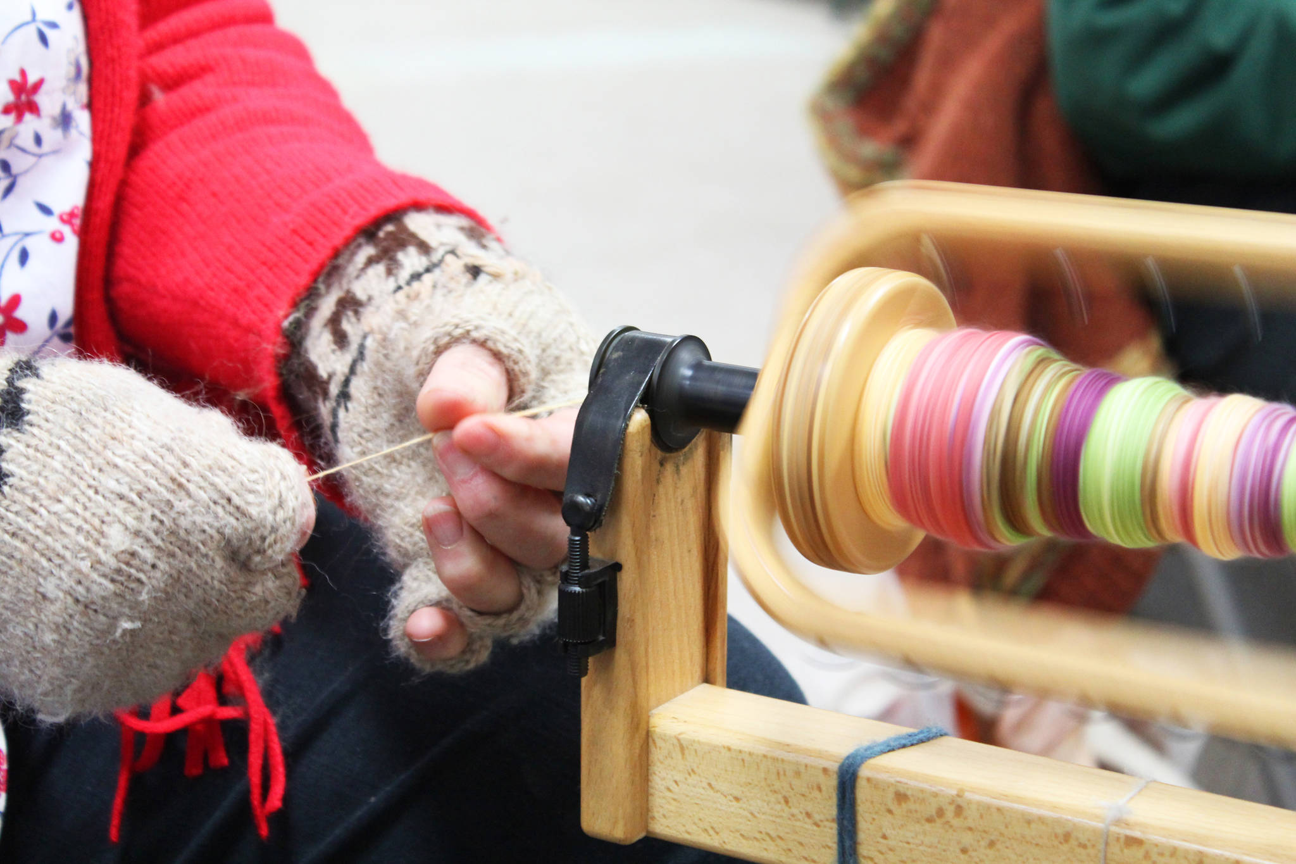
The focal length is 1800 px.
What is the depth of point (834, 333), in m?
0.503
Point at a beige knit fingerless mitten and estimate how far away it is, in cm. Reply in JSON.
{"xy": [392, 367], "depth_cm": 61.3}
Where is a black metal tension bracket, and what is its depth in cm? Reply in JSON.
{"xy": [598, 459], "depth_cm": 52.7}
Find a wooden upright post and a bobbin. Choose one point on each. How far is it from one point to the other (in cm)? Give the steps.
Wooden upright post: pixel (651, 619), depth ≈ 54.4 cm
Bobbin: pixel (834, 397), depth ≈ 50.4 cm
Gap across the image ≈ 8.4 cm
Depth gap = 54.4 − 50.4 = 4.0 cm
Total distance = √(gap across the image² + depth gap²) = √(8.4² + 4.0²) = 9.3 cm
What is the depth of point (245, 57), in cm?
70.0
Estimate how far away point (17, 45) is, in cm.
62.6
